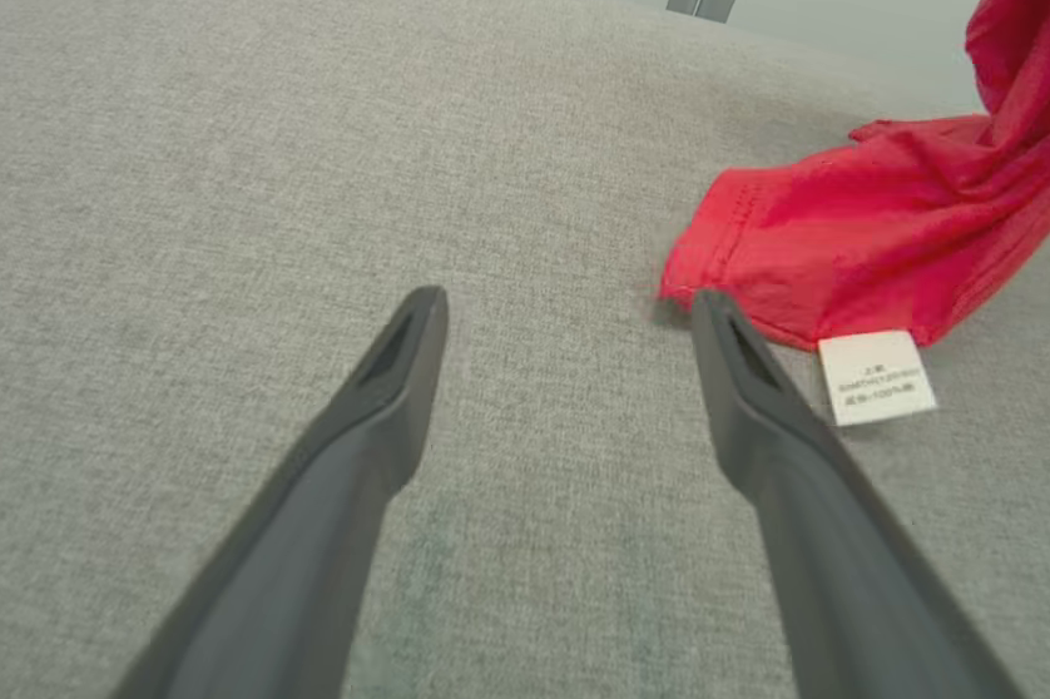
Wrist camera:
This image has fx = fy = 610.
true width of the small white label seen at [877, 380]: 3 cm.
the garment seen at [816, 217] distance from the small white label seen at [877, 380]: 6 cm.
